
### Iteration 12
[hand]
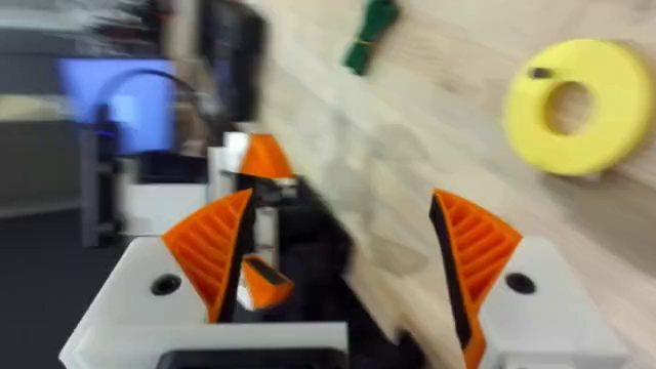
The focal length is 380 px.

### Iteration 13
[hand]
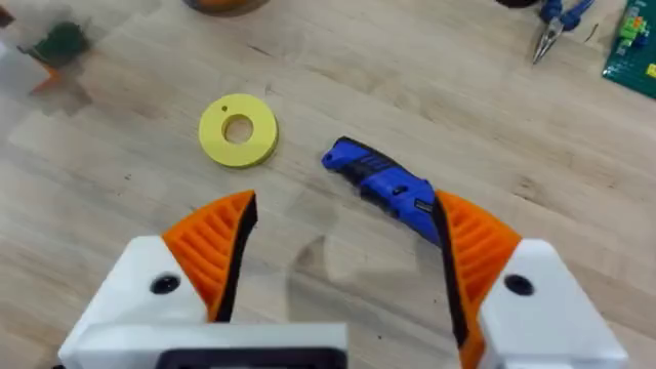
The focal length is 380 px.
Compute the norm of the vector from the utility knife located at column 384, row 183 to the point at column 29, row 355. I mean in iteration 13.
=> Looks like 1.4 feet.
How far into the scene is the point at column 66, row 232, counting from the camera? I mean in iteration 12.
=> Approximately 9.8 feet.
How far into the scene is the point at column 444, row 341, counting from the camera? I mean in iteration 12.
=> About 1.3 feet from the camera.
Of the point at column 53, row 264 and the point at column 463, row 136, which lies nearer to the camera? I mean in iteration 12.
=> Should be the point at column 463, row 136.
